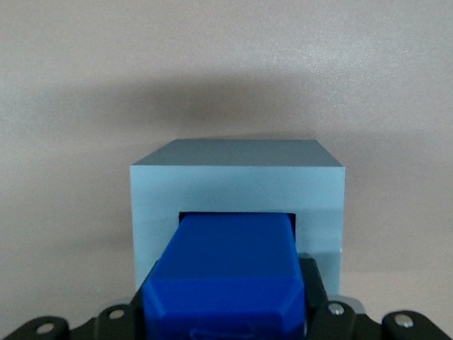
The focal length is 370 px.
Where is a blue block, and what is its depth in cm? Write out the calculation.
Pixel: (224, 306)
Edges: (143, 291), (304, 291)
Size in the image = 304 − 143 = 161 px
Physical size ≈ 4.6 cm
Distance = focal length × physical size / size in the image = 370 × 4.6 / 161 = 10.6 cm
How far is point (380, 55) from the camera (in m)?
0.223
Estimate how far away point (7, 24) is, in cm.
22.0
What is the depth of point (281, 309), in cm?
9.9
